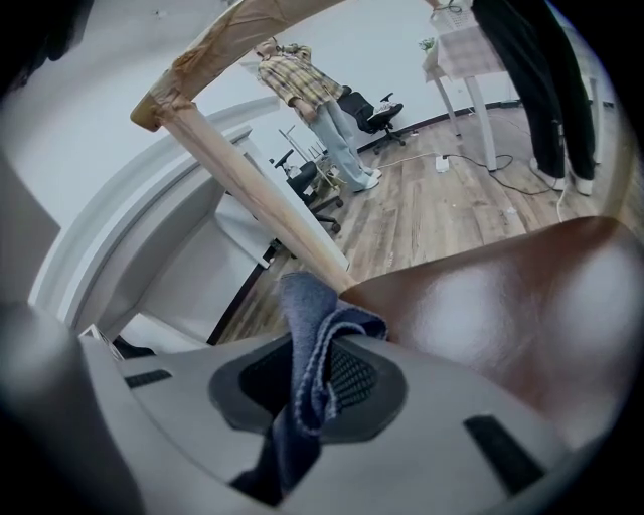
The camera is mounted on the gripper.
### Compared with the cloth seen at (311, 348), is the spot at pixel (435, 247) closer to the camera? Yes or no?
no

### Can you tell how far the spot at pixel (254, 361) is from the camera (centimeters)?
around 6.0 cm

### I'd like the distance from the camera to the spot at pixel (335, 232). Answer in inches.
around 43.3 in

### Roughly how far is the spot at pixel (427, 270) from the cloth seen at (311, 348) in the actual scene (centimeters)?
around 11.7 cm

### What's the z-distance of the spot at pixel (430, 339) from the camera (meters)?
around 0.086 m

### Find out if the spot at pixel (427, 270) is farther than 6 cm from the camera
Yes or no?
yes

